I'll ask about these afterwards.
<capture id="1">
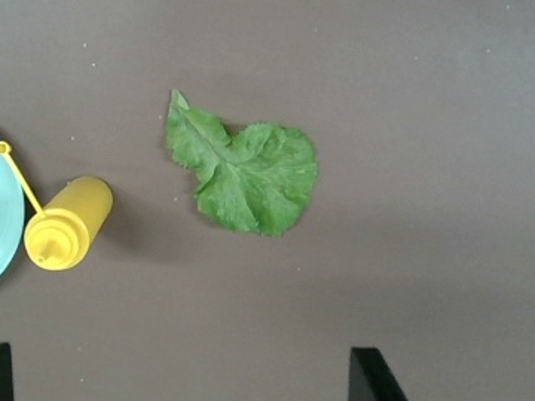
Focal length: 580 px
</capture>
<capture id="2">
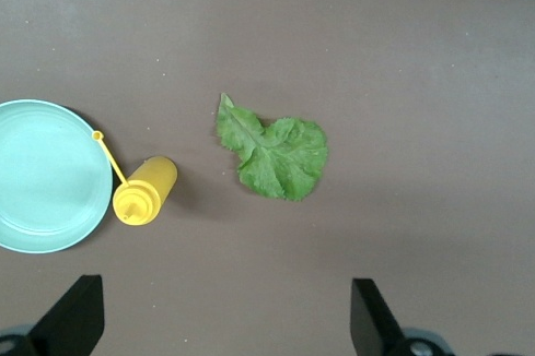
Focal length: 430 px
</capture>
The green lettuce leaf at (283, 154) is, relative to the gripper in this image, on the right.
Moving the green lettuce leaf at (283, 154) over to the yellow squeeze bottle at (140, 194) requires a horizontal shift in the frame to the left.
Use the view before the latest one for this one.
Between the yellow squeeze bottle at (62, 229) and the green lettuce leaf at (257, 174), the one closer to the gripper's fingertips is the yellow squeeze bottle.
